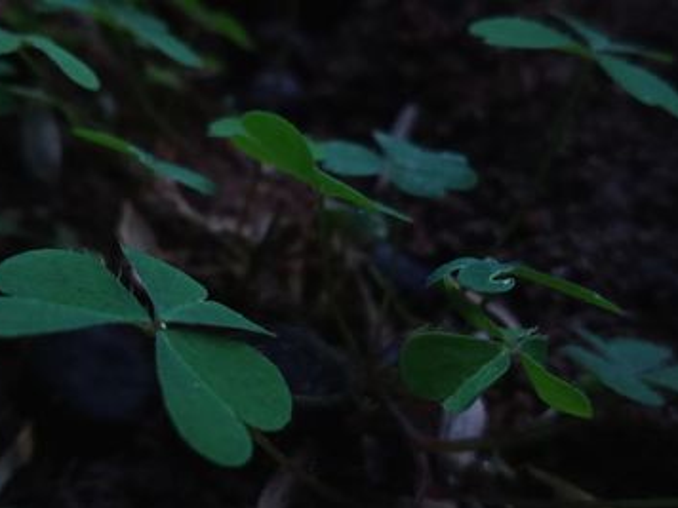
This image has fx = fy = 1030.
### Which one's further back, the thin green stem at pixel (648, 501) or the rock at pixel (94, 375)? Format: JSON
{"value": "rock"}

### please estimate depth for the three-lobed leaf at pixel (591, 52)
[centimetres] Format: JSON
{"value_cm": 14.6}

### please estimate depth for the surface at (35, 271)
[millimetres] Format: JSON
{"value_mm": 98}

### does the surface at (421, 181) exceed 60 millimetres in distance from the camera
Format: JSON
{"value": true}

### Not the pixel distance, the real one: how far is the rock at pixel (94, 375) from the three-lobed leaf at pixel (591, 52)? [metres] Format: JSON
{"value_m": 0.082}

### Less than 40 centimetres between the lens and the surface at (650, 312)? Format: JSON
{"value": true}

